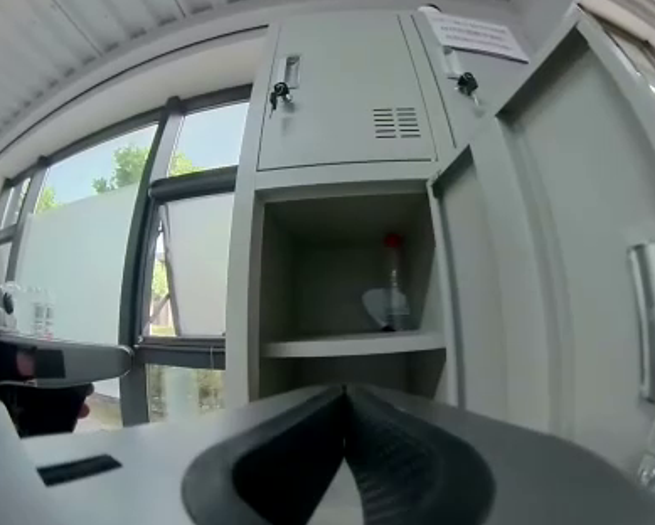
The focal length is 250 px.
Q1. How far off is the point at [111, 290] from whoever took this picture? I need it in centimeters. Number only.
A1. 120.3

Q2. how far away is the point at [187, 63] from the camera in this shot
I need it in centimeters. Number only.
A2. 114.5

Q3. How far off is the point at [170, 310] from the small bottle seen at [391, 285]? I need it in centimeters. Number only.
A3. 122.2

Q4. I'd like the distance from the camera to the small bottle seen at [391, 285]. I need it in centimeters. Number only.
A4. 59.4

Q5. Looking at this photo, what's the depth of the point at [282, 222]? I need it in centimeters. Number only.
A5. 48.2

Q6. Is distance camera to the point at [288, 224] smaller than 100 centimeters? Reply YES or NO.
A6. YES

